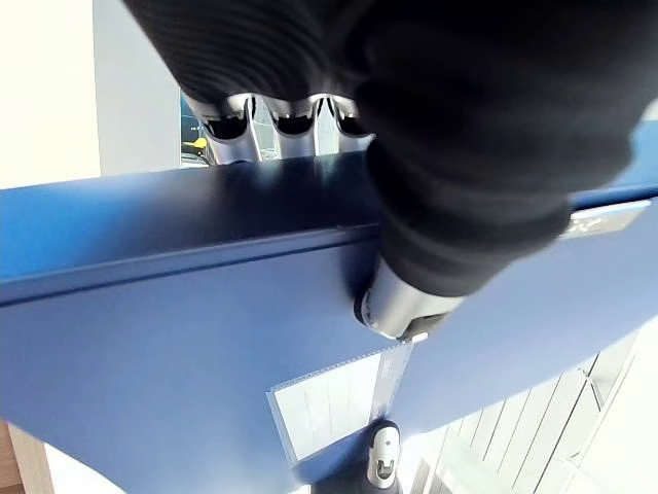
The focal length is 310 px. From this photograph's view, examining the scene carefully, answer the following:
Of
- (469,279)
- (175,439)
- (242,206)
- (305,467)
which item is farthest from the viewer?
(305,467)

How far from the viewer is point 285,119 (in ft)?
0.341

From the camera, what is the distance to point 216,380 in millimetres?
127

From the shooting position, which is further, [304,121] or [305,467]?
[305,467]

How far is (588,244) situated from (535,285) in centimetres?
2.7

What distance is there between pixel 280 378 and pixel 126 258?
3.29 inches

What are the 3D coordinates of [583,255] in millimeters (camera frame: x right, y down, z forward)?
(109, 0, 140)

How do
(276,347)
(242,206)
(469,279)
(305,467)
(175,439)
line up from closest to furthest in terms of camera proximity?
(469,279), (242,206), (276,347), (175,439), (305,467)

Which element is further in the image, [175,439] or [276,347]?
[175,439]

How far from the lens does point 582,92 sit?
0.134 ft

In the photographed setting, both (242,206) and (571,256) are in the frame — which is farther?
(571,256)

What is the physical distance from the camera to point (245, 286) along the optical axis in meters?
0.098

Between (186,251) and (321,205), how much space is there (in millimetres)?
41

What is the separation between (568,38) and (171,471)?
0.228m

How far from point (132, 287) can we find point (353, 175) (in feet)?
0.249

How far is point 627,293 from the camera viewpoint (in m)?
0.185

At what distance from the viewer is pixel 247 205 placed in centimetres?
9.6

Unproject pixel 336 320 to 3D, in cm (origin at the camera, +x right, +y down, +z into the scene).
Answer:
(-0.1, 2.5, 12.1)

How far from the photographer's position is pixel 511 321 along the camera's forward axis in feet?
0.549

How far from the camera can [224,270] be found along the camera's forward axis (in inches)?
3.60

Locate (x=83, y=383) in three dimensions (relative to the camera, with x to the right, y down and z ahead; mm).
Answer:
(-87, 43, 106)

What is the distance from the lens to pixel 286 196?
3.94 inches
